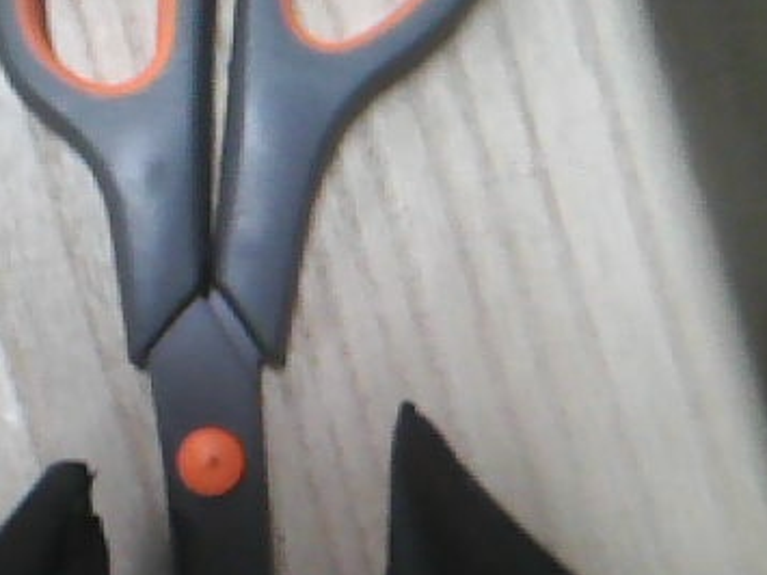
If we only count the gripper's forward direction, how far is the scissors at (208,273) from the fingertips (inches)? Roughly is fine.
Answer:
2in
